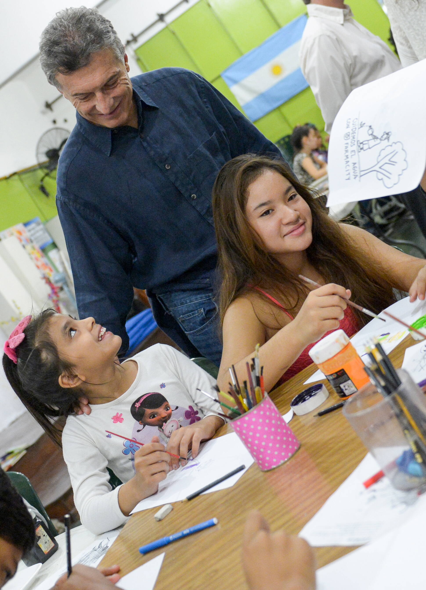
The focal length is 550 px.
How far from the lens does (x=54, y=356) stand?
1600 mm

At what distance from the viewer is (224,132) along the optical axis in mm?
1967

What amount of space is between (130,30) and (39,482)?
532cm

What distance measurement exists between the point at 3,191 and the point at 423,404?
5857 millimetres

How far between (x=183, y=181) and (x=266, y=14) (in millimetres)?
5428

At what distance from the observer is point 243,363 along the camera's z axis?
48.6 inches

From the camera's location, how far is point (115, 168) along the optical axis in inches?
70.2

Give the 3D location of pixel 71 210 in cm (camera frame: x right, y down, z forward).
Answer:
(-46, -27, 176)

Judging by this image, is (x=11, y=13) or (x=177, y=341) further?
(x=11, y=13)

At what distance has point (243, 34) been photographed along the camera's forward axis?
6.43 metres

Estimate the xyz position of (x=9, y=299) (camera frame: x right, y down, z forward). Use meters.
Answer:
(-2.05, 0.05, 5.53)

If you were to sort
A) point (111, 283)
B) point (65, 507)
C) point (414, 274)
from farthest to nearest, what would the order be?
point (65, 507), point (111, 283), point (414, 274)

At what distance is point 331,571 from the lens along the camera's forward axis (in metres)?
0.57

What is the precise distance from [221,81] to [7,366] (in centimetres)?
578

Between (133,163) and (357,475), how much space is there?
1.35 meters

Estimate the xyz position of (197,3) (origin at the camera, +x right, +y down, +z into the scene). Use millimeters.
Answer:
(-182, -3369, 6340)

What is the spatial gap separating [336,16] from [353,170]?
1.71 metres

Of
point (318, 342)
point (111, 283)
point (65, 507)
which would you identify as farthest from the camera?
point (65, 507)

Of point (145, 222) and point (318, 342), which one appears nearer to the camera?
point (318, 342)

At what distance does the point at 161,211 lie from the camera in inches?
70.9

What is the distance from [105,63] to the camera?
1584 mm

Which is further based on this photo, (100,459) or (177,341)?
(177,341)

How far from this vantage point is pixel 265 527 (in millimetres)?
594
